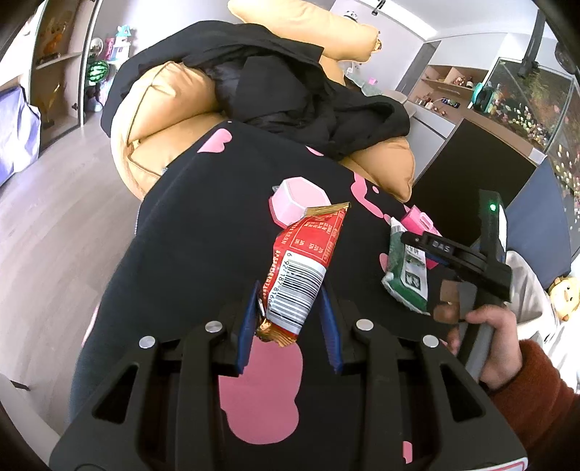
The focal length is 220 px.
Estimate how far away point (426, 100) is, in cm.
242.0
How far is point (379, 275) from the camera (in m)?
0.267
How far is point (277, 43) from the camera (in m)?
0.366
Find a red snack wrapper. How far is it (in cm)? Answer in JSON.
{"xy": [301, 268], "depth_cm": 10.2}
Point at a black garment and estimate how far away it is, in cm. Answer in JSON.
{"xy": [290, 80], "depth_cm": 40.1}
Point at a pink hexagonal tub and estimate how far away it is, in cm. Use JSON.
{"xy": [297, 199], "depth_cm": 22.6}
